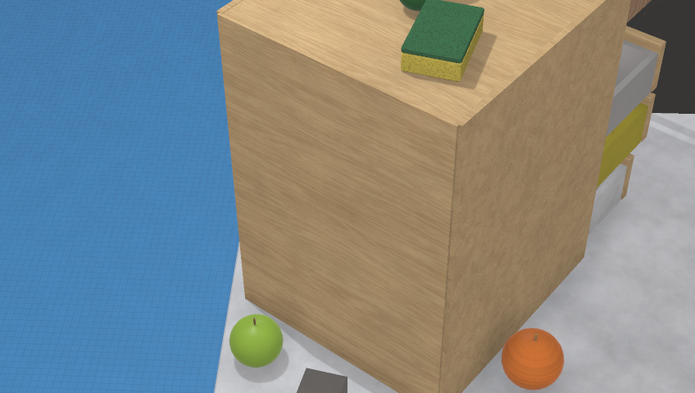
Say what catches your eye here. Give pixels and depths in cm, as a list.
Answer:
- sponge [442,39]: 109.4 cm

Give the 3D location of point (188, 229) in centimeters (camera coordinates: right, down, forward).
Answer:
(-33.5, 7.0, 248.3)

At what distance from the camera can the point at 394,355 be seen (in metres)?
1.314

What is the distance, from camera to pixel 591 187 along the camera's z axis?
1.412m

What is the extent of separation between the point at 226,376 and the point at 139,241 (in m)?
1.131

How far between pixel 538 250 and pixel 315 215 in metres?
0.275

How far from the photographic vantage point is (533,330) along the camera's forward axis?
1339 millimetres

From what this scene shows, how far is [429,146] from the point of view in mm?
1082

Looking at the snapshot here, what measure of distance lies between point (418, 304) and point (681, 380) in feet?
1.159

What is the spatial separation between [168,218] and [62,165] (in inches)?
12.20

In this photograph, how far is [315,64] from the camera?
112.2 centimetres

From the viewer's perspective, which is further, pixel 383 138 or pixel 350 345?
pixel 350 345

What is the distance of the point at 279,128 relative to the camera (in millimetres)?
1218

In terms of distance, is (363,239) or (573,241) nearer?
(363,239)

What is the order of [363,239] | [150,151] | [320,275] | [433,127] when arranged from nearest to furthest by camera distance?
[433,127]
[363,239]
[320,275]
[150,151]

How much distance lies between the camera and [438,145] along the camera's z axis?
1073 millimetres

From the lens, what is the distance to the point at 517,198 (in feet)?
4.033

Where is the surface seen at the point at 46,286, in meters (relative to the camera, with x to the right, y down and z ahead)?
(-0.606, 0.181, 2.366)
